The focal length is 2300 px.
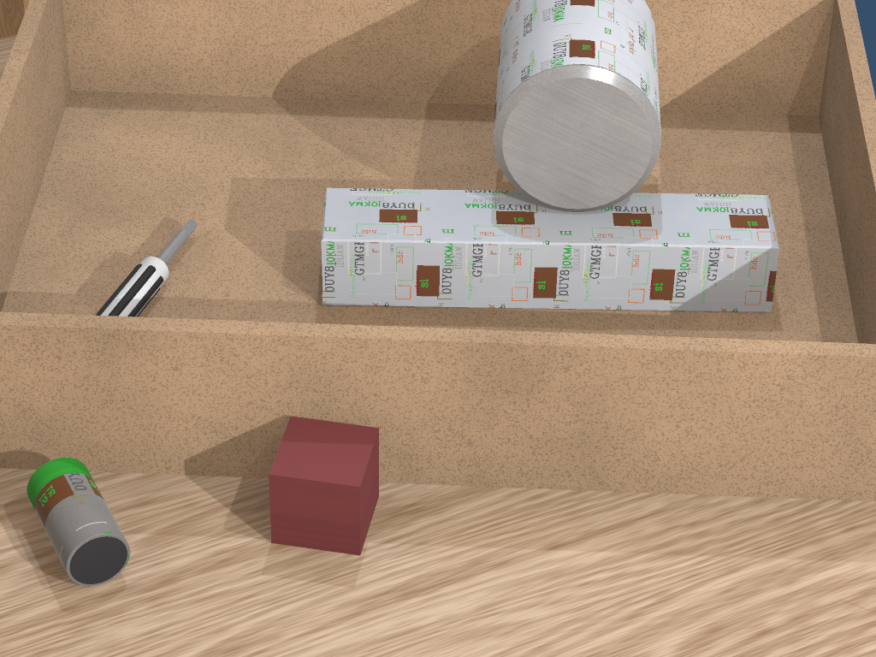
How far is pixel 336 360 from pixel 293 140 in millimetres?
262

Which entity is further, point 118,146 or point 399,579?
point 118,146

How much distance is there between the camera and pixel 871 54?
9.441 ft

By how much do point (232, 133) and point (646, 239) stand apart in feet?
0.797

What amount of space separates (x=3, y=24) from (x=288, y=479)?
1798 millimetres

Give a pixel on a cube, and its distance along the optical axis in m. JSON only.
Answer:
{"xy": [324, 485], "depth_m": 0.894}

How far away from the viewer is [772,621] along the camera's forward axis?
88.8 cm

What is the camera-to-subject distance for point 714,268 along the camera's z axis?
1.025m

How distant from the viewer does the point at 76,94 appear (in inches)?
46.39

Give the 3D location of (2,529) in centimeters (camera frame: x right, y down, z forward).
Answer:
(-17.5, 8.1, 92.2)

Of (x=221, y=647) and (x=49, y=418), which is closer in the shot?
(x=221, y=647)

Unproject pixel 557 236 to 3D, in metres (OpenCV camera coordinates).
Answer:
(0.053, -0.041, 1.021)

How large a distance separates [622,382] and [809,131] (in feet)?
0.988

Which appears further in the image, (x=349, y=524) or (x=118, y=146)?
(x=118, y=146)

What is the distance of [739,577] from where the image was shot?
2.976 ft

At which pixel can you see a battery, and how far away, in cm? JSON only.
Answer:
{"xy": [78, 522], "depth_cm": 88.8}

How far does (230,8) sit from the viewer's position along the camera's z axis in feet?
3.768

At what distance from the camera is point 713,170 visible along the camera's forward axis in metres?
1.132

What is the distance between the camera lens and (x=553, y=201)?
1.029m
